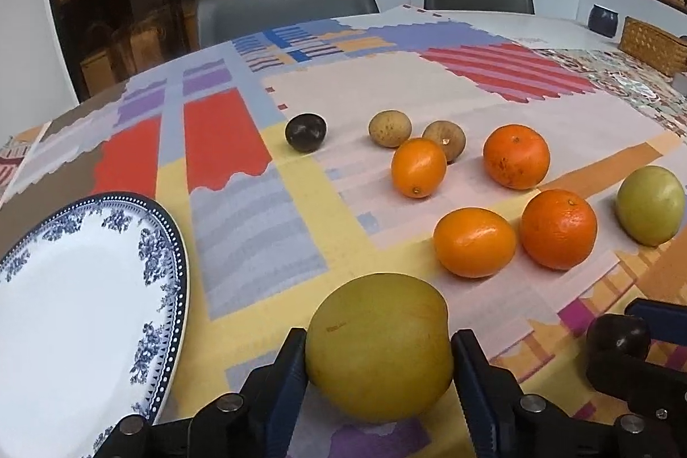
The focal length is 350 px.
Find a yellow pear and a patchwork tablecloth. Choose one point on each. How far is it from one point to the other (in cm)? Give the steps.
Yellow pear: at (379, 346), depth ≈ 9.1 cm
Patchwork tablecloth: at (249, 227), depth ≈ 18.0 cm
Offset in the image plane ≈ 8.1 cm
Depth offset = 18.0 − 9.1 = 8.9 cm
Straight-line distance = √(offset in the image plane² + depth offset²) = √(8.1² + 8.9²) = 12.0 cm
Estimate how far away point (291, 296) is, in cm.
15.2
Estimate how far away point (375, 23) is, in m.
0.511
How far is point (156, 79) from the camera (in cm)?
38.3
